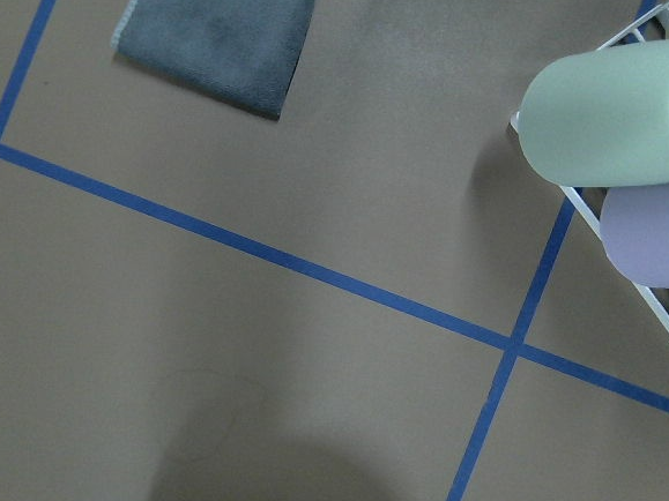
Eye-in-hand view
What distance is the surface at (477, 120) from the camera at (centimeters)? 37.6 cm
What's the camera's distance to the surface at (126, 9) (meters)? 0.362 m
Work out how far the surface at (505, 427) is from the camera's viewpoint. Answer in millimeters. 377 mm
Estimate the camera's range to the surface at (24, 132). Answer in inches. 14.8 in
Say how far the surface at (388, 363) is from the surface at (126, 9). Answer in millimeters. 303 mm
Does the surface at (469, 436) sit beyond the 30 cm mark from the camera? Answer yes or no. yes
